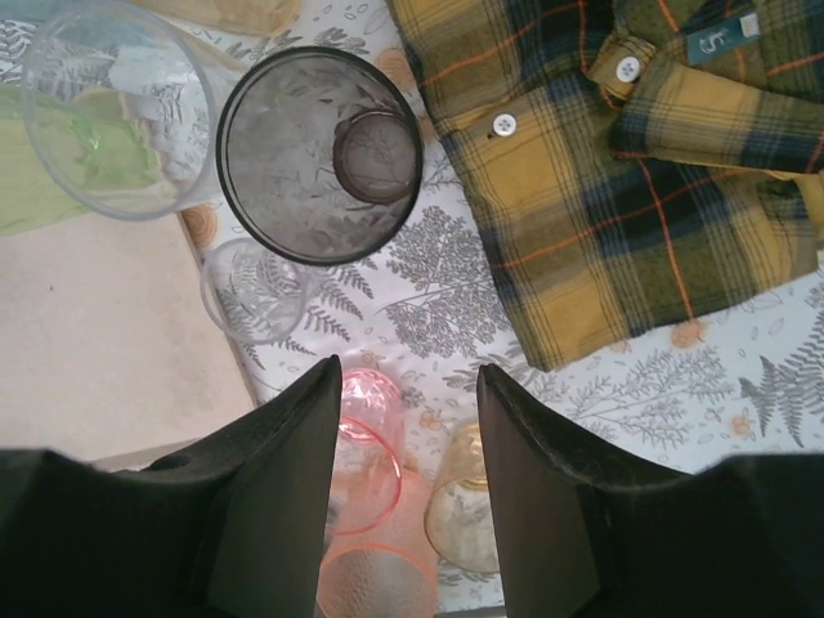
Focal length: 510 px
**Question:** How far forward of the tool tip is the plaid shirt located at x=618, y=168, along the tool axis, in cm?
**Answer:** About 15.9cm

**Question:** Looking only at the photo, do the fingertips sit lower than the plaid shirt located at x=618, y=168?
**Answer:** Yes

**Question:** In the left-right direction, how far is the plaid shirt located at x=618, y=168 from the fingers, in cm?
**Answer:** 11.4cm to the right

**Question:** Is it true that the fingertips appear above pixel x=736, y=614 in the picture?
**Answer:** Yes

